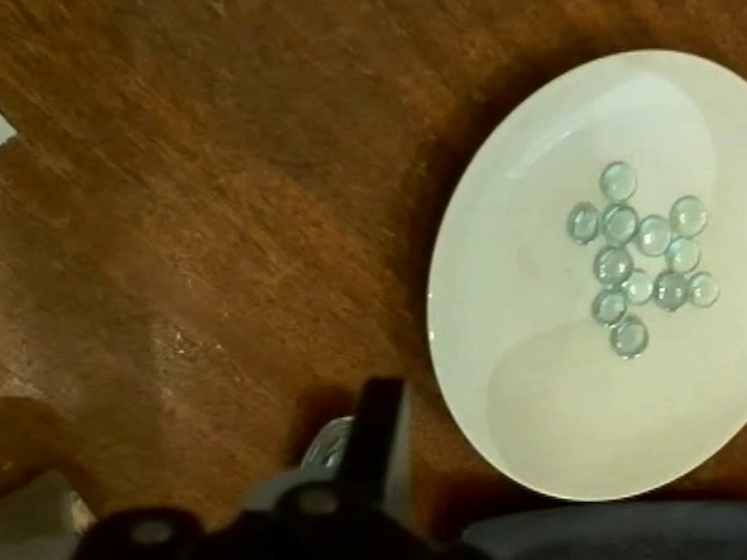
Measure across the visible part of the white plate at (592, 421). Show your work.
Physical size ≈ 21.6 cm
Edges: (527, 485), (715, 64)
Size in the image = √((715 - 527)² + (485 - 64)²) = 461 px
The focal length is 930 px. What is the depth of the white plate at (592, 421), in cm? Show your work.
Depth = focal length · physical size / size in the image = 930 · 21.6 / 461 = 43.6 cm
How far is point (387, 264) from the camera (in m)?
0.414
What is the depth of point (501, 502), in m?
0.474
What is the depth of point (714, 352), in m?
0.489
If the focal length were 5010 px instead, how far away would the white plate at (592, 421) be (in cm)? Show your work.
Depth = focal length · physical size / size in the image = 5010 · 21.6 / 461 = 234.7 cm
